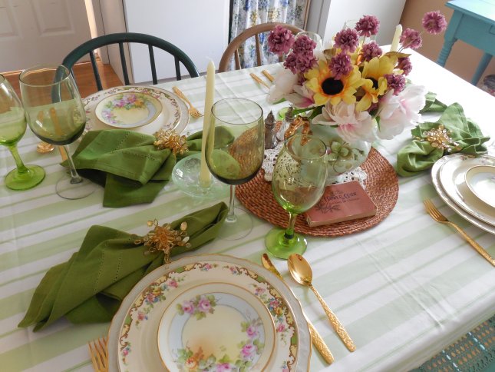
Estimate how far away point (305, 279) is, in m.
0.658
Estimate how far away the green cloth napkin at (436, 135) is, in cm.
94.6
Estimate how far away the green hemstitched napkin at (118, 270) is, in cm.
61.6
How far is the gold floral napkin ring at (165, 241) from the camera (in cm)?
66.0
